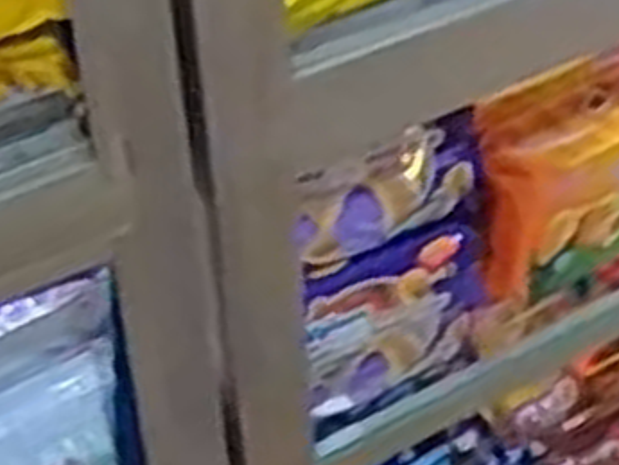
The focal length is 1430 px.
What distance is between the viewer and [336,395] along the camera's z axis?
74.5 cm

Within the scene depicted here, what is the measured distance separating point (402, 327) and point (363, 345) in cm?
2.3

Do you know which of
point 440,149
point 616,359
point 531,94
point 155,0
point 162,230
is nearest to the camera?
point 155,0

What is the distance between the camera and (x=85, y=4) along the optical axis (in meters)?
0.490

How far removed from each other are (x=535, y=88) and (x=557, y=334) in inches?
5.45

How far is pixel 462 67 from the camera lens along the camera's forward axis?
0.583 meters

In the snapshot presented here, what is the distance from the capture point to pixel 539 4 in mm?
582

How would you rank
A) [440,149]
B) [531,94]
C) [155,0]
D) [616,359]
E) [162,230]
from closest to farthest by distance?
[155,0] → [162,230] → [440,149] → [531,94] → [616,359]

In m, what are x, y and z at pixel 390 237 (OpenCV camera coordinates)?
(0.040, 0.003, 0.714)

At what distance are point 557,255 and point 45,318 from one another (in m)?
0.289

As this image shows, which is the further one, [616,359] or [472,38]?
[616,359]

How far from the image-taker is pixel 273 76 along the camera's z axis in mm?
530

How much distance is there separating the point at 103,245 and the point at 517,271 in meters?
0.318

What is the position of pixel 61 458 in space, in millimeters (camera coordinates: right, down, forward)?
(-106, 96, 629)

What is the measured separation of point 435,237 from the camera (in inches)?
28.54

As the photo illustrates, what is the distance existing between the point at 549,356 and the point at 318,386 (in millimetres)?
141

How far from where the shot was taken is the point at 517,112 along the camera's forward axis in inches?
31.36

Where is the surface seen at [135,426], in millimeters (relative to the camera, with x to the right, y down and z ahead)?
(-75, 84, 635)

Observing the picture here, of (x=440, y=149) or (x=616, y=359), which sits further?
(x=616, y=359)

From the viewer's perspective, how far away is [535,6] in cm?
58.1

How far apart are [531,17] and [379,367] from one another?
23.4 cm

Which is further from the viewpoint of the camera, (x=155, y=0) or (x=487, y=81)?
(x=487, y=81)

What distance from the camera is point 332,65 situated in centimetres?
54.6
